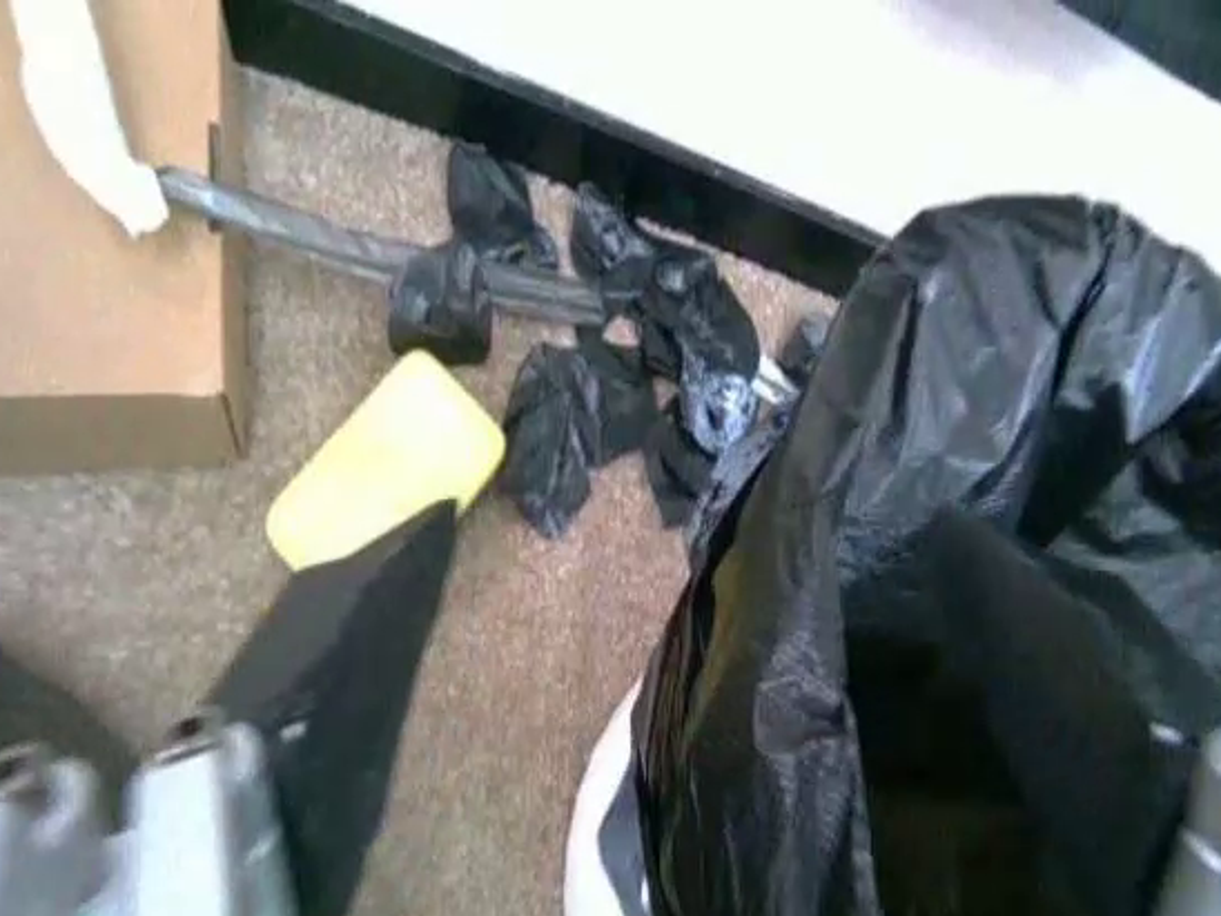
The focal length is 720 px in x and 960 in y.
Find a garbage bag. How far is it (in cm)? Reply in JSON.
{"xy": [489, 195], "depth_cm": 46.0}
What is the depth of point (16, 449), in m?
0.319
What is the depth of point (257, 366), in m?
0.388
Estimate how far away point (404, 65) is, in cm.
42.7
